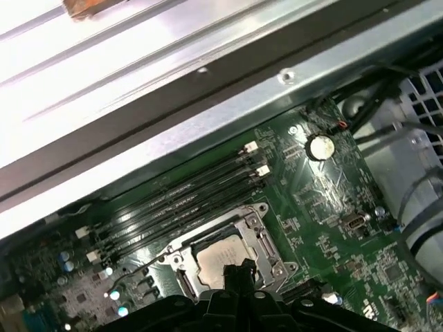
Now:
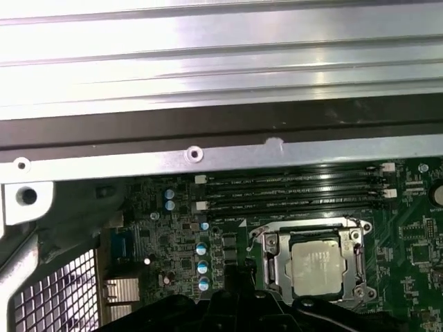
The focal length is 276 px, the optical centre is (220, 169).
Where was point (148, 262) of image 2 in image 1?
[69, 327]
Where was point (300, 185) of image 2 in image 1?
[183, 196]
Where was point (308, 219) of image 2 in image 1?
[204, 224]
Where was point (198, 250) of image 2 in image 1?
[112, 296]
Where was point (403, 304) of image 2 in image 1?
[326, 264]
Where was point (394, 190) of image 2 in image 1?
[265, 166]
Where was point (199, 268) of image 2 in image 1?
[120, 312]
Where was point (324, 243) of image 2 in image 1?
[225, 241]
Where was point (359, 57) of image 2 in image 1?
[199, 50]
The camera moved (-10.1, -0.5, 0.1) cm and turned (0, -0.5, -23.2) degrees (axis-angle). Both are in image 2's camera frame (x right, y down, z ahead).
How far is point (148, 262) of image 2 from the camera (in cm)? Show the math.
Same point in image 1: (69, 327)
Lens distortion: small
Without the rotation = (69, 327) rotated by (0, 0.5, 23.2) degrees = (22, 255)
Parallax in x = 22 − 148 = -126 px
Pixels from centre = 22 − 220 = -198 px
Depth = (focal length × move right − pixels from centre × move ahead) ÷ parallax = (276 × (-10.1) − (-198) × 0.1) ÷ (-126) = (-2787.6 − (-19.8)) ÷ (-126) = -2767.8 ÷ (-126) = 22.0 cm
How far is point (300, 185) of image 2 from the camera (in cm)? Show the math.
Same point in image 1: (183, 196)
Lens distortion: small
Without the rotation = (183, 196) rotated by (0, 0.5, 23.2) degrees = (178, 180)
Parallax in x = 178 − 300 = -122 px
Pixels from centre = 178 − 220 = -42 px
Depth = (focal length × move right − pixels from centre × move ahead) ÷ parallax = (276 × (-10.1) − (-42) × 0.1) ÷ (-122) = (-2787.6 − (-4.2)) ÷ (-122) = -2783.4 ÷ (-122) = 22.8 cm
